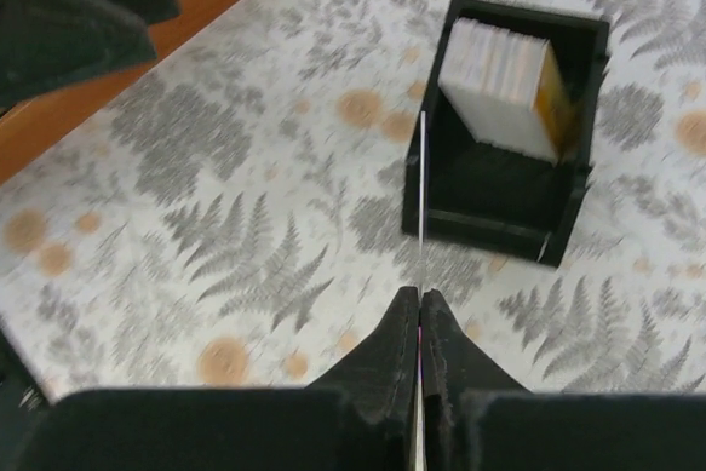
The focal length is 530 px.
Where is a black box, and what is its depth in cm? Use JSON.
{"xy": [503, 196], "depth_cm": 42.5}
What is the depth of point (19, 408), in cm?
39.6
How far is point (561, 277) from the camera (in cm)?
40.6
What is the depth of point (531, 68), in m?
0.366
